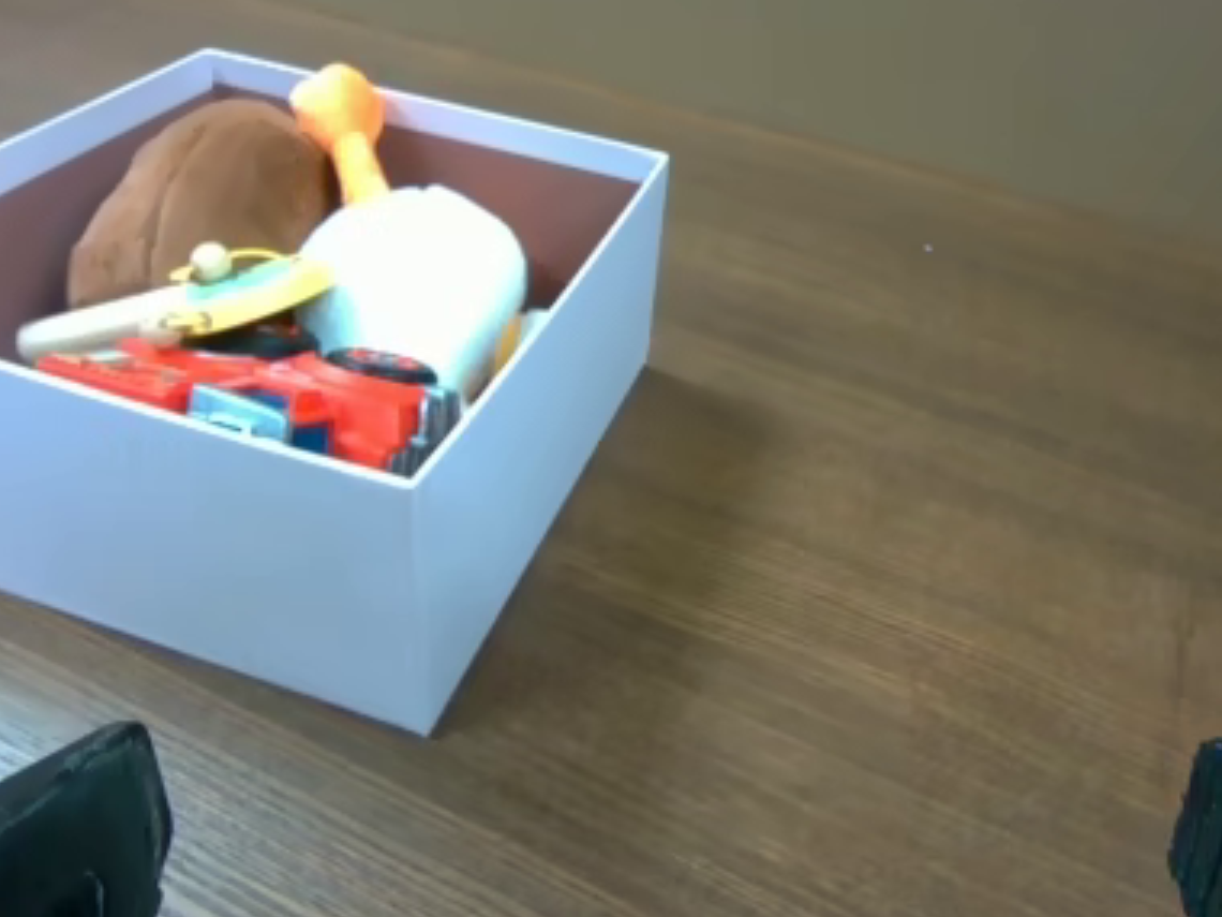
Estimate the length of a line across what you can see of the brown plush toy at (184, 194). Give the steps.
Real size ≈ 7.4 cm
Endpoints: (92, 220), (325, 156)
Apparent size = √((325 - 92)² + (220 - 156)²) = 242 px
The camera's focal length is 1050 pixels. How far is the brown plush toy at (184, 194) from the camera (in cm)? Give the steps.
Depth = focal length · real size / apparent size = 1050 · 7.4 / 242 = 32.1 cm
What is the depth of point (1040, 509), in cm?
38.0
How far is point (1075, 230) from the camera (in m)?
0.57
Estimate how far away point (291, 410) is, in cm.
26.0
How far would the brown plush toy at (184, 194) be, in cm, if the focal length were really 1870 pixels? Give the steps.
Depth = focal length · real size / apparent size = 1870 · 7.4 / 242 = 57.2 cm
